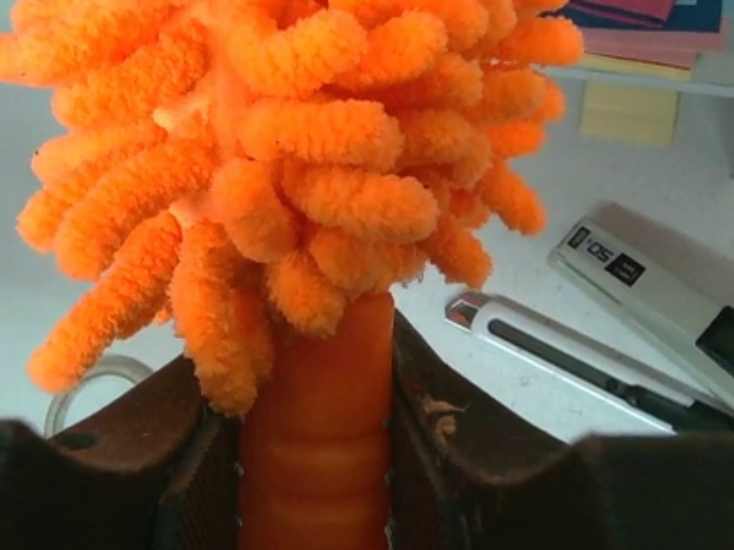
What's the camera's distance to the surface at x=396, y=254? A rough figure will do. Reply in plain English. 10 centimetres.
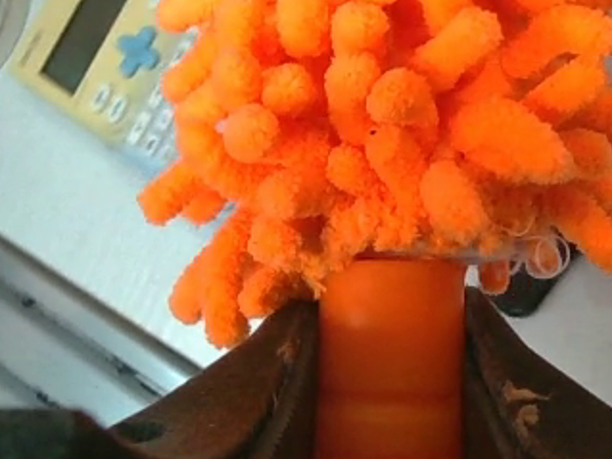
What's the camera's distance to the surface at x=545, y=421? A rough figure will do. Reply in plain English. 8 centimetres.
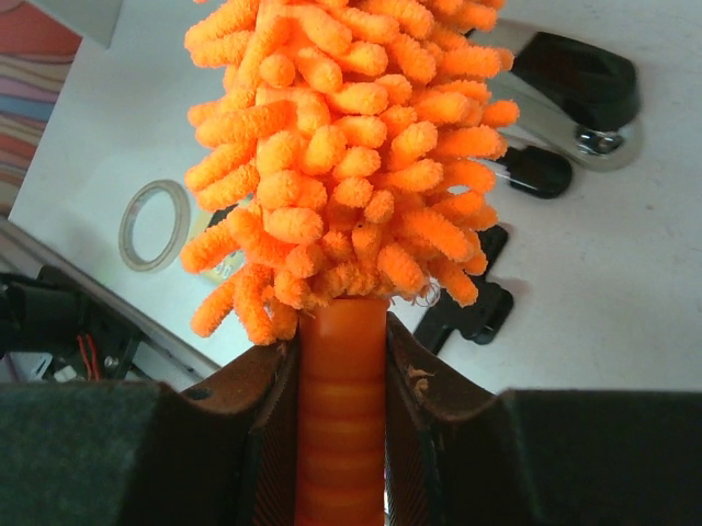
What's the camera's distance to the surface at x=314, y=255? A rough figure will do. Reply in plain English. 10 centimetres.
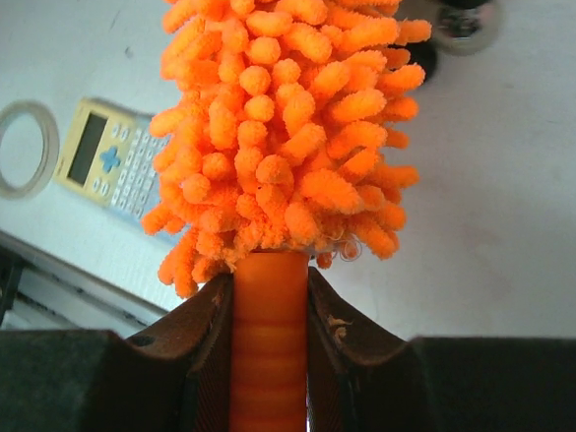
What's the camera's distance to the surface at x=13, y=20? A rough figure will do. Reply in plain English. 39 centimetres.
